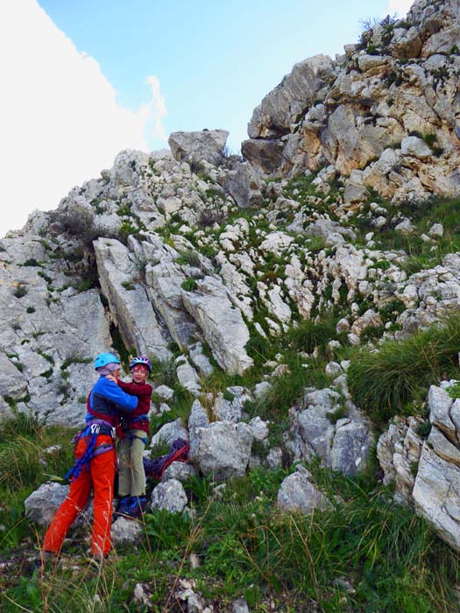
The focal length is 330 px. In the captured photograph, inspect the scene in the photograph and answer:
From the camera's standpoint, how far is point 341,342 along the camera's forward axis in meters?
7.80

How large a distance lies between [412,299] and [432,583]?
5.86m

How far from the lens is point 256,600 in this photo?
2.84 m

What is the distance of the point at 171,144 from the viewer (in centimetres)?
2083

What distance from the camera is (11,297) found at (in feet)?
36.3

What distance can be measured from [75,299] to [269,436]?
30.4 feet

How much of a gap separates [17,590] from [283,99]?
78.6 feet

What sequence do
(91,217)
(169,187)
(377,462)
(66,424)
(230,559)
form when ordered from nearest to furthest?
(230,559)
(377,462)
(66,424)
(91,217)
(169,187)

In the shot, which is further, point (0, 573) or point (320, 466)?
point (320, 466)

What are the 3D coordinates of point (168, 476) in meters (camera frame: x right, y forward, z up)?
(-0.84, 4.57, -2.34)

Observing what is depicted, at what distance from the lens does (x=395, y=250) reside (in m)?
10.6

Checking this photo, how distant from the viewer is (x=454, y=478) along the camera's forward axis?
3.12 metres

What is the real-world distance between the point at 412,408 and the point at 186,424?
3.69m

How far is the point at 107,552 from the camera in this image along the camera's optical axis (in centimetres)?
348

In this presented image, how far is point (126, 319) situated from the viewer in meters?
10.5

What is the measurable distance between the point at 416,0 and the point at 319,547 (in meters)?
23.5

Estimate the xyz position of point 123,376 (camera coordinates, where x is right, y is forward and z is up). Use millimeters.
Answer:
(-2915, 9172, -1940)

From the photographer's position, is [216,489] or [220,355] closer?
[216,489]

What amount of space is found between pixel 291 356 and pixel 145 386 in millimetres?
3938

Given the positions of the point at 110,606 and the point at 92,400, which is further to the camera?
the point at 92,400

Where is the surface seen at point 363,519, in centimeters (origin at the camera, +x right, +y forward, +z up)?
(135, 338, -216)

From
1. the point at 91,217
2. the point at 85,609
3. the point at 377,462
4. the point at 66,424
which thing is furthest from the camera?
the point at 91,217

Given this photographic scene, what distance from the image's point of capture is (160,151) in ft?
66.2
